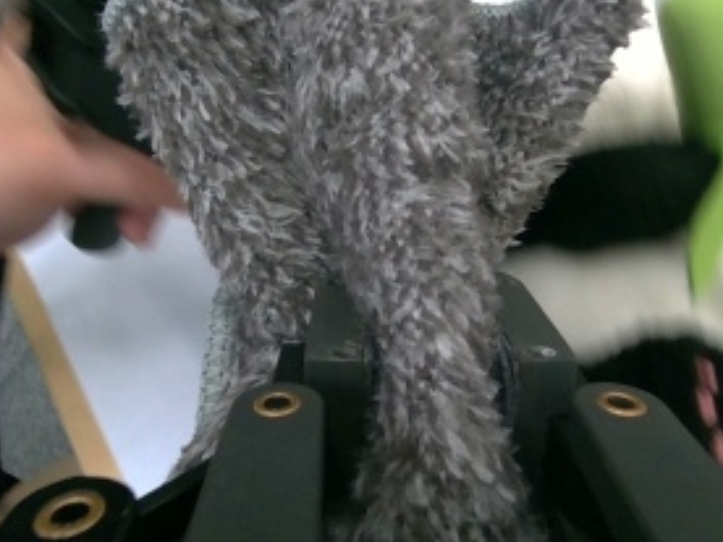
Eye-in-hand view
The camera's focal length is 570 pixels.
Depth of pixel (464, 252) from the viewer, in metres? 0.083 m
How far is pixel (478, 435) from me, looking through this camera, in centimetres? 7.2 cm
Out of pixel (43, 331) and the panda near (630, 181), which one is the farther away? pixel (43, 331)
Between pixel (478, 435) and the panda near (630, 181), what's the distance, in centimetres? 22.0 cm
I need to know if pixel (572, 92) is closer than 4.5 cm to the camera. no
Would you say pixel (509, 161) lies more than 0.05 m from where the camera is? yes
